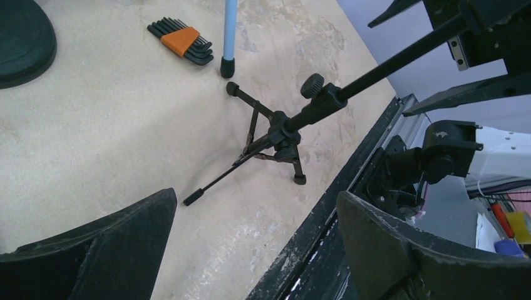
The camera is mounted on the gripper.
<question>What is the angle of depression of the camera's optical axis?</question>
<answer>approx. 50 deg</answer>
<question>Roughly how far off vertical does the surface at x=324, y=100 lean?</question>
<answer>approx. 2 deg</answer>
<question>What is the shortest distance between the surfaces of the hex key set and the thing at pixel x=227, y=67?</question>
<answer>approx. 1.3 centimeters</answer>
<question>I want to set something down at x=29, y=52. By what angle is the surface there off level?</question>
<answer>approx. 10 deg</answer>
